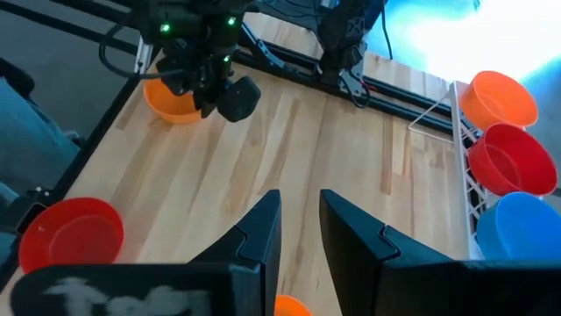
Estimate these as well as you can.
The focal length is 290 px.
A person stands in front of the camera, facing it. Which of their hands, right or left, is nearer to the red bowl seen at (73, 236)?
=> Right
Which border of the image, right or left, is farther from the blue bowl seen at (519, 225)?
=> Left
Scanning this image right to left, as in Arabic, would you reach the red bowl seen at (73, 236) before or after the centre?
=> After
